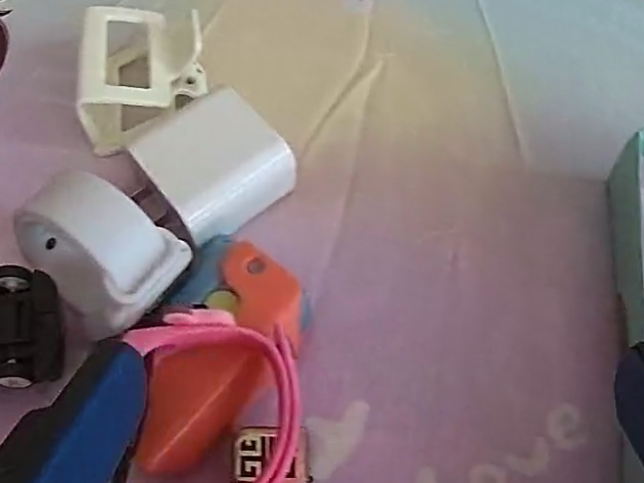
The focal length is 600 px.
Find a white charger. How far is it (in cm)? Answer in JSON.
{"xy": [218, 169], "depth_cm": 18.1}
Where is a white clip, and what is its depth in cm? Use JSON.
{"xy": [130, 75], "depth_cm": 19.9}
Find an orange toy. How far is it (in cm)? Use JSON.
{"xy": [194, 399], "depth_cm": 14.6}
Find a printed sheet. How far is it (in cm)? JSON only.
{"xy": [458, 213], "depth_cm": 20.8}
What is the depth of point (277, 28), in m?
0.25
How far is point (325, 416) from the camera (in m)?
0.17
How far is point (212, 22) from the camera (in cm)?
24.9
